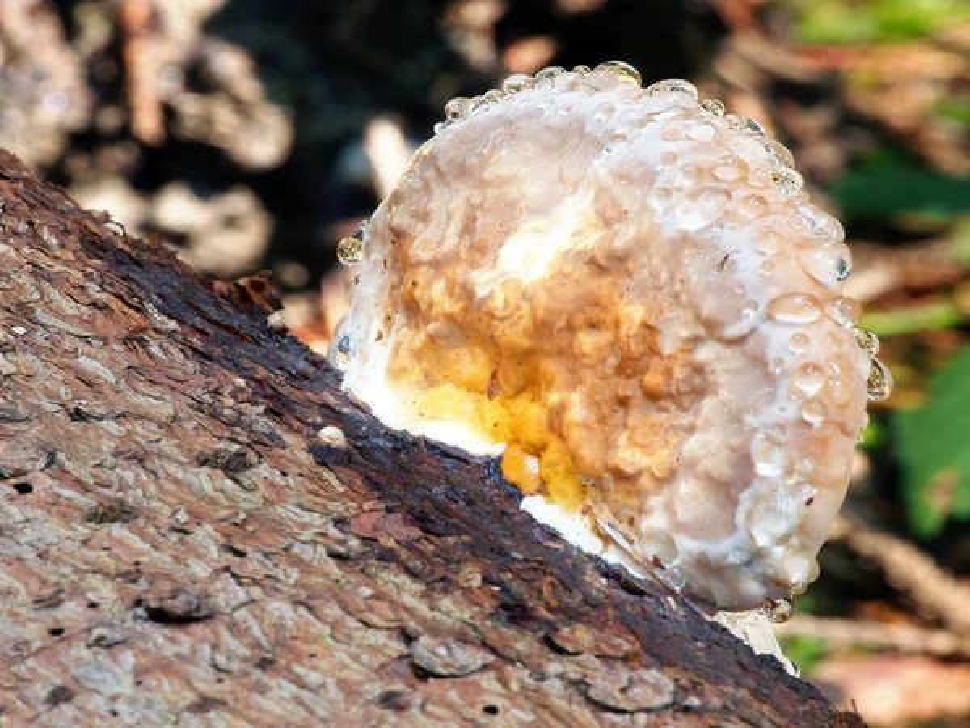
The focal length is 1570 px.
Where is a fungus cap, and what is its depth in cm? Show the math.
Location: (621, 325)
Opposite edges: (422, 146), (835, 510)
Size in the image = √((835 − 422)² + (510 − 146)²) = 551 px
Physical size ≈ 5.8 cm
Distance = focal length × physical size ÷ size in the image = 1570 × 5.8 ÷ 551 = 16.5 cm
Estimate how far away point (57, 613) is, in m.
0.145
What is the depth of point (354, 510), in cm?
16.1
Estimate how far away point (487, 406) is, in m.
0.181
